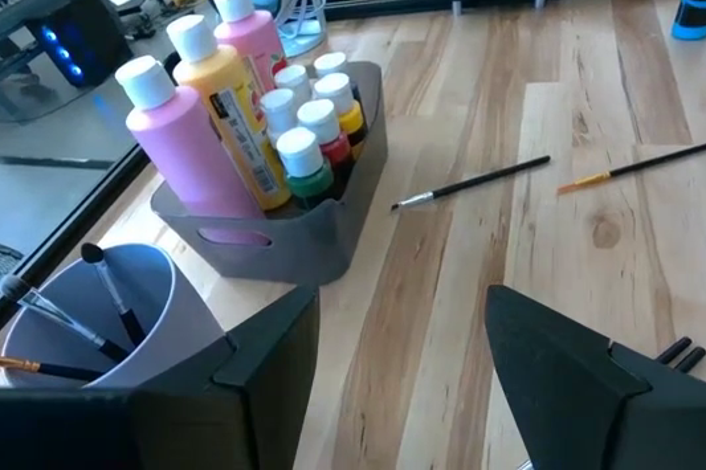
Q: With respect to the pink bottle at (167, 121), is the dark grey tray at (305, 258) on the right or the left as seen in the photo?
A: right
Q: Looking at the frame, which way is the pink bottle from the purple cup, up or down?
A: up
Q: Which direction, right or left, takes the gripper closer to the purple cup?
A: left
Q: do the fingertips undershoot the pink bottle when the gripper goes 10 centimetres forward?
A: yes
